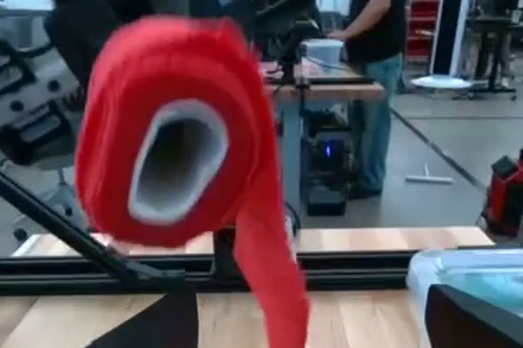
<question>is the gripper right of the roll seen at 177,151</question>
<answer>yes</answer>
